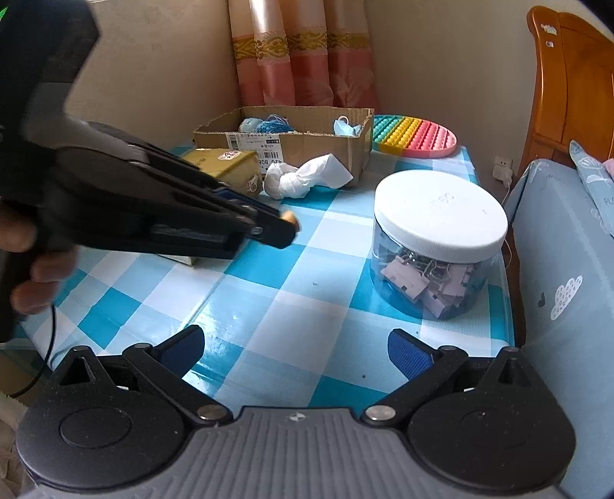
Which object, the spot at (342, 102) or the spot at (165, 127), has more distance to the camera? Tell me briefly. the spot at (342, 102)
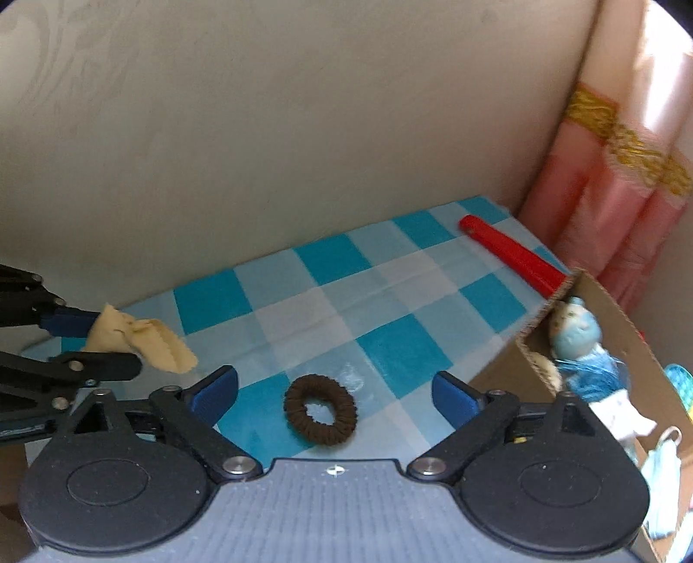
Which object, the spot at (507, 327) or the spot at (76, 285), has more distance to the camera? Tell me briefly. the spot at (507, 327)
